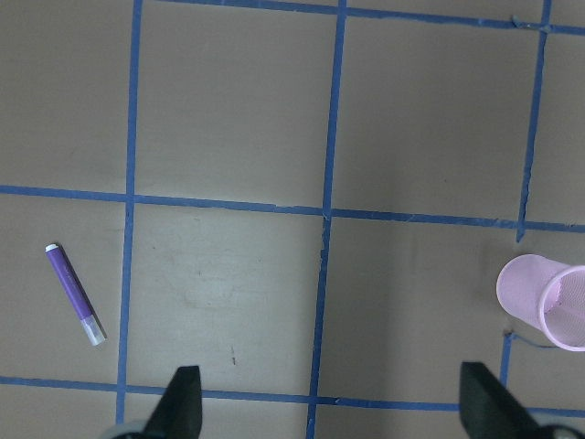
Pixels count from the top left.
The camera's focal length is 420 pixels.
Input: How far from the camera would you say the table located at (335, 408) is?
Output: That's 53.9 centimetres.
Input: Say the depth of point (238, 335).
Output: About 52.9 centimetres.
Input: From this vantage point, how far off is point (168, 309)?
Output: I'd say 52.6 centimetres.
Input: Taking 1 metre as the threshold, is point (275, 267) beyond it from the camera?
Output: Nope
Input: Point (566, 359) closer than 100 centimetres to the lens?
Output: Yep
